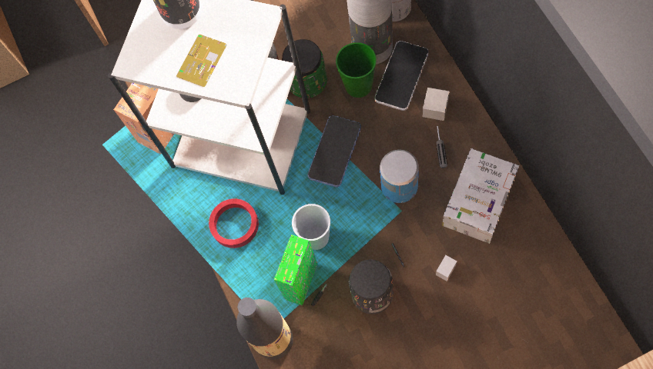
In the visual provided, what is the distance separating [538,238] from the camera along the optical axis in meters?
1.68

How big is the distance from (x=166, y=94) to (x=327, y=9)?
0.47 meters

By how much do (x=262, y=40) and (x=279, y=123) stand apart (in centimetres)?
39.9

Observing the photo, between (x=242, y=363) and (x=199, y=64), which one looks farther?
(x=242, y=363)

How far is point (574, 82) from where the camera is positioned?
1379mm

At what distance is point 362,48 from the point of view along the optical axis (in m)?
1.75

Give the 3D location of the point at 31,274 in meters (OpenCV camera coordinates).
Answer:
(-0.834, 0.255, 2.416)

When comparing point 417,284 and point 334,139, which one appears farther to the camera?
point 334,139

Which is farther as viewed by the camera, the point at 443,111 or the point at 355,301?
the point at 443,111

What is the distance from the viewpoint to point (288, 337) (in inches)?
62.26

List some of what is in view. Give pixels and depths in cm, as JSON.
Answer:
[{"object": "box", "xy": [296, 270], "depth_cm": 152.4}, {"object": "bottle", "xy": [264, 328], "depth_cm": 144.0}]

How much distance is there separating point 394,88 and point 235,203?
416 millimetres

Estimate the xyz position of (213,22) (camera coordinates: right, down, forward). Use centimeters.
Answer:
(-18.9, -27.1, 143.2)

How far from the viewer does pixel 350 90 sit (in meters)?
1.78

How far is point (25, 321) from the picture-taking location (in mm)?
2369

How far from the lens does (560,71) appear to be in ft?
4.62

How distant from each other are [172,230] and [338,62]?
912mm

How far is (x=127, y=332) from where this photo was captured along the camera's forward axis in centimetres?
233.4
